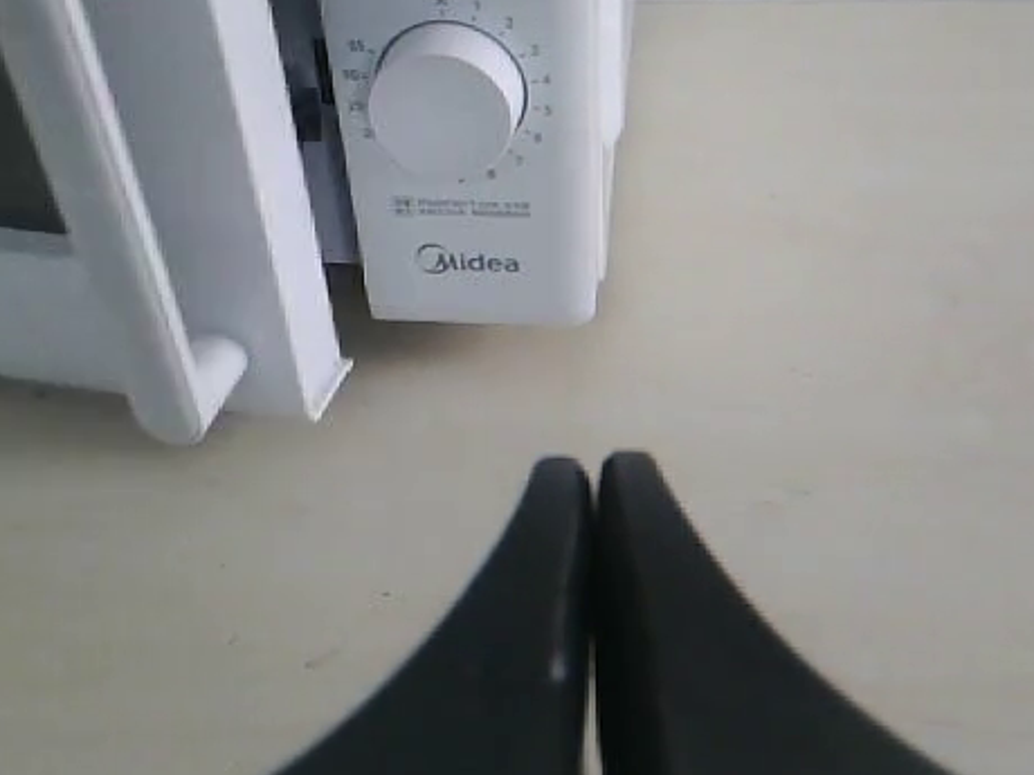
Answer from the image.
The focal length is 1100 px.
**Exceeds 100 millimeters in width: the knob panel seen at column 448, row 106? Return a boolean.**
False

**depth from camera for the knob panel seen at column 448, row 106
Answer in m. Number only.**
0.323

